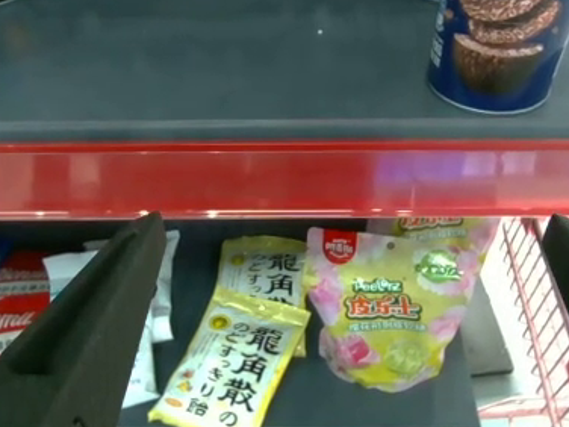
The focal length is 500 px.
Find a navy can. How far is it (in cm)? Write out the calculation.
Position in the image: (509, 12)
Edges: (437, 26), (563, 48)
Size in pixels = sqrt((563 - 437)^2 + (48 - 26)^2) = 128 px
Real size ≈ 5.9 cm
Distance from the camera = focal length * real size / size in pixels = 500 * 5.9 / 128 = 23.0 cm
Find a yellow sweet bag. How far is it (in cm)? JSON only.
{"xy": [220, 389], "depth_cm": 58.0}
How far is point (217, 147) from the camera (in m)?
0.238
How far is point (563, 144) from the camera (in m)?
0.246
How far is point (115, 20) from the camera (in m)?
0.336
